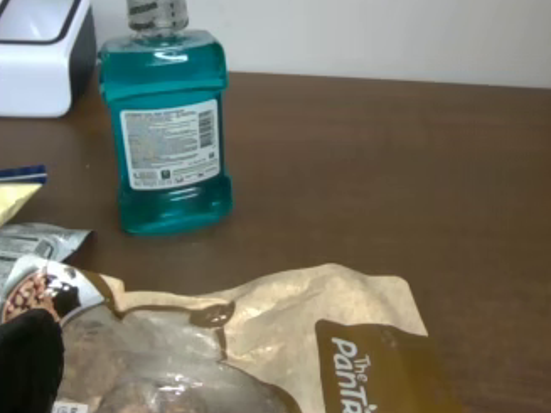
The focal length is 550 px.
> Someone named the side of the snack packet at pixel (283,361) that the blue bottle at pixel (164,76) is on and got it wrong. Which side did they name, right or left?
right
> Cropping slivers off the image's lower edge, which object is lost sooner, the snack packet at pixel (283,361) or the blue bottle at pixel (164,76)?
the snack packet
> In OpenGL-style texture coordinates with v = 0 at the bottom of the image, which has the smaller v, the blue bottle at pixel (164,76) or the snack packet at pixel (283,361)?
the snack packet
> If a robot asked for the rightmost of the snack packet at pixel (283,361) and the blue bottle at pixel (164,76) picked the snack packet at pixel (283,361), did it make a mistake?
no
